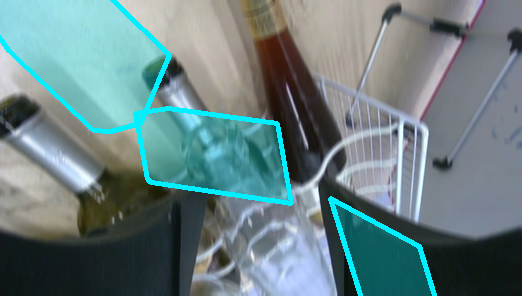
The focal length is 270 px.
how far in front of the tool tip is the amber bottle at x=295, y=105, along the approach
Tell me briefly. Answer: 10.3 cm more.
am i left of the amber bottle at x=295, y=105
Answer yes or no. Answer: yes
